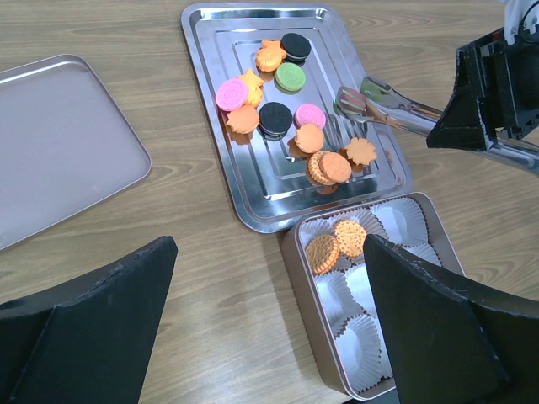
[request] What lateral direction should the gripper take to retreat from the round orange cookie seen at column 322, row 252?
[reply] left
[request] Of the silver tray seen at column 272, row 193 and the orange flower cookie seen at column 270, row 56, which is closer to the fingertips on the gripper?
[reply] the silver tray
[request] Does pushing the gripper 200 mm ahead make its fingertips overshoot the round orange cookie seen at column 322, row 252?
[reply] yes
